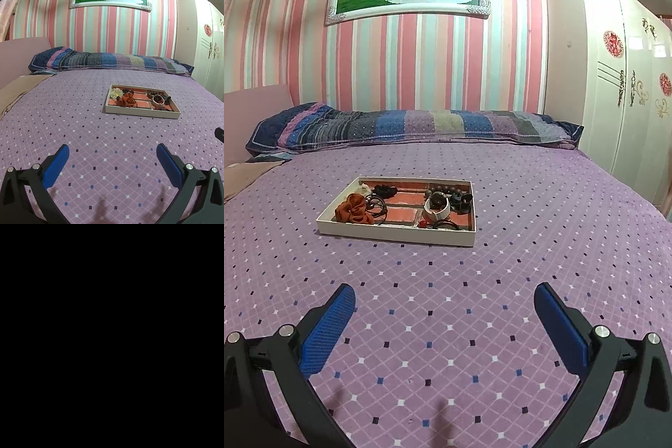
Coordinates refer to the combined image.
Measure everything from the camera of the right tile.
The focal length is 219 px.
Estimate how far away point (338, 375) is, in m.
0.19
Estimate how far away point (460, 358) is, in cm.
22.1
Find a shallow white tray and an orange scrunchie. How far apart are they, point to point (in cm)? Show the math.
Shallow white tray: at (393, 237), depth ≈ 40.6 cm
Orange scrunchie: at (353, 209), depth ≈ 40.5 cm
Offset across the image ≈ 10.0 cm
Depth offset = 40.6 - 40.5 = 0.1 cm
Straight-line distance = √(offset across the image² + depth offset²) = √(10.0² + 0.1²) = 10.0 cm
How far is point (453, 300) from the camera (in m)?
0.30
